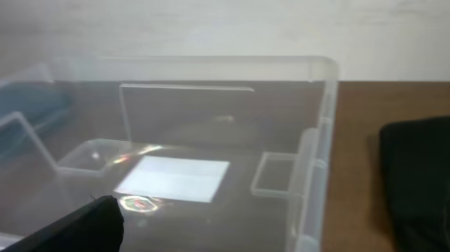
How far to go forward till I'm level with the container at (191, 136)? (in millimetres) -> Approximately 301 mm
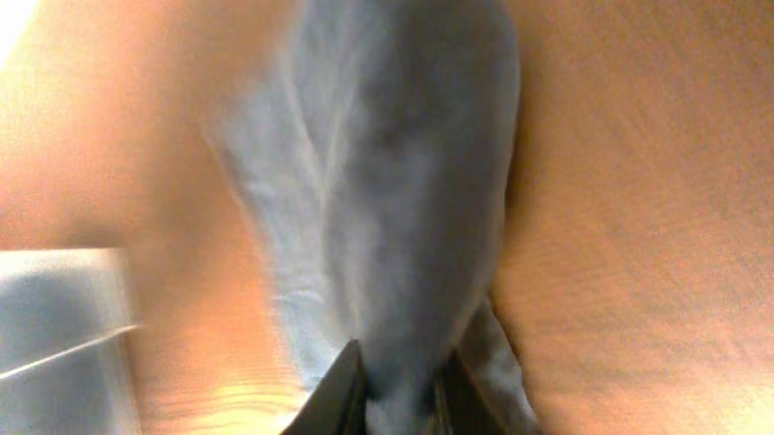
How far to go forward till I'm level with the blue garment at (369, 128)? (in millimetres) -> Approximately 93 mm
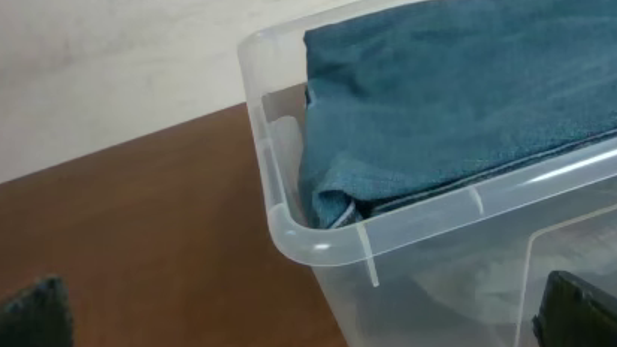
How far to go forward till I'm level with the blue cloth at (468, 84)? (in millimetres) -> Approximately 221 mm
